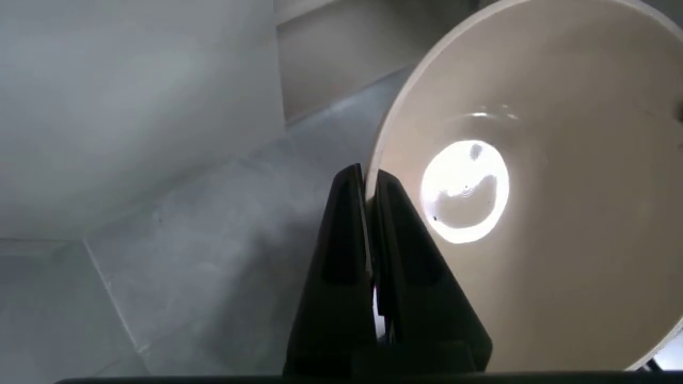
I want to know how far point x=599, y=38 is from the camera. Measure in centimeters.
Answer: 13.0 centimeters.
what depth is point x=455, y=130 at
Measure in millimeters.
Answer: 163 millimeters.
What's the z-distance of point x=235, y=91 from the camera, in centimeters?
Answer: 38.1 centimeters.
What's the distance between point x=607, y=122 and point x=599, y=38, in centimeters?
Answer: 4.0 centimeters.
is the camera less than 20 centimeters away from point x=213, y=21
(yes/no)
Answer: No.
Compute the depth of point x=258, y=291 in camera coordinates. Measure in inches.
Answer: 28.1 inches.
